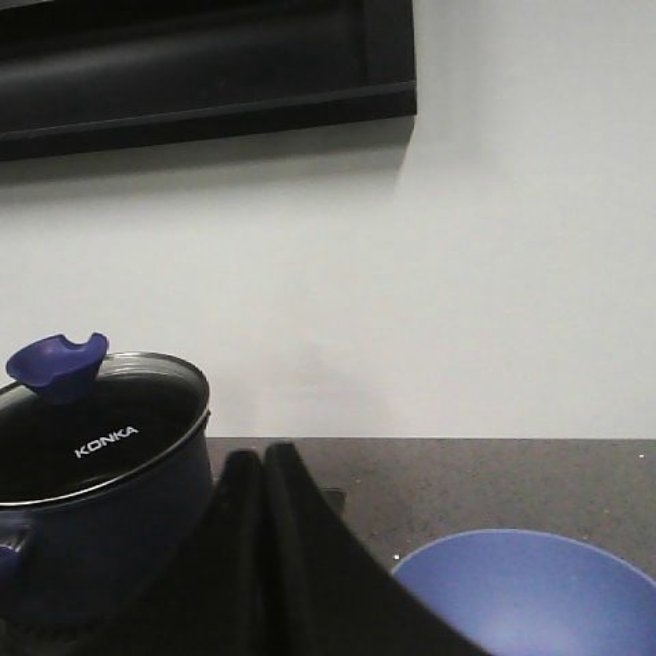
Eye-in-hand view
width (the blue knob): 5.7 centimetres.
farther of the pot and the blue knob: The blue knob.
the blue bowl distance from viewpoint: 38.7 centimetres.
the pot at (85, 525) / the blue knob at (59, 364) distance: 10.3 centimetres.
